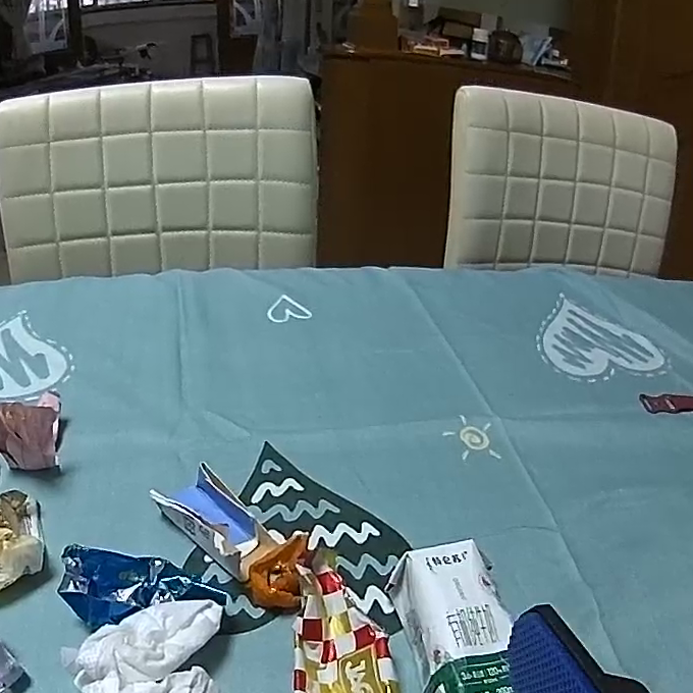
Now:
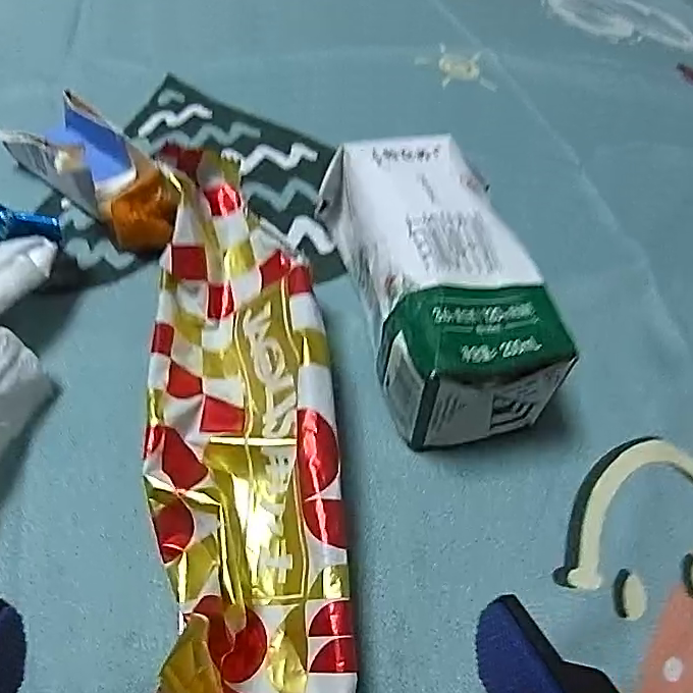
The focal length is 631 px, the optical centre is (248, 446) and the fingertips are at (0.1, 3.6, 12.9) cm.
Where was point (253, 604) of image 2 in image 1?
out of view
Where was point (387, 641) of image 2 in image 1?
out of view
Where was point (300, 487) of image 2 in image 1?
out of view
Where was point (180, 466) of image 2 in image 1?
out of view
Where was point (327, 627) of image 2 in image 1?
out of view
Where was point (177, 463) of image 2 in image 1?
out of view
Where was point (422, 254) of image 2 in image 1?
[455, 637]
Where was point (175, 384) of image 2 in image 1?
out of view
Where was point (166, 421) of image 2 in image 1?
out of view
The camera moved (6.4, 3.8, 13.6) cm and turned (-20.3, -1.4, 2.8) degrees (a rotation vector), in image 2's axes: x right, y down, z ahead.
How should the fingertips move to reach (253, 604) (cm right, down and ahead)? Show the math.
In image 1: out of view, so can't triangulate
Depth ≈ 15.6 cm
Right of the camera = (x - centre x) * depth / focal length = (253 - 248) * 15.6 / 631 = 0.1 cm
Down from the camera = (y - centre y) * depth / focal length = (604 - 446) * 15.6 / 631 = 3.9 cm
Offset = (right, down, depth) - fingertips = (0.1, 3.9, 15.6) - (0.1, 3.6, 12.9) = (0.0, 0.3, 2.7) cm
Between the fingers? no
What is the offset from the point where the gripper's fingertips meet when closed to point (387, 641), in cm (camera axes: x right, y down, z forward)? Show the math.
In image 1: out of view, so can't triangulate
Depth ≈ 15.9 cm
Right of the camera ≈ 3.7 cm
Down from the camera ≈ 5.2 cm
Offset = (right, down, depth) - fingertips = (3.7, 5.2, 15.9) - (0.1, 3.6, 12.9) = (3.6, 1.6, 3.0) cm
Between the fingers? no
